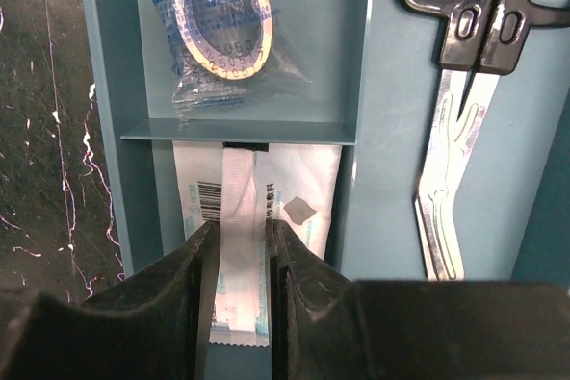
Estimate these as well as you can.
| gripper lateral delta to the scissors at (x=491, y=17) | Right 80 mm |
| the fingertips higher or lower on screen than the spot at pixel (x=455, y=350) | Higher |
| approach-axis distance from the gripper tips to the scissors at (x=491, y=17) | 31 mm |
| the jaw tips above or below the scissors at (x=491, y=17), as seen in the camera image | Below |
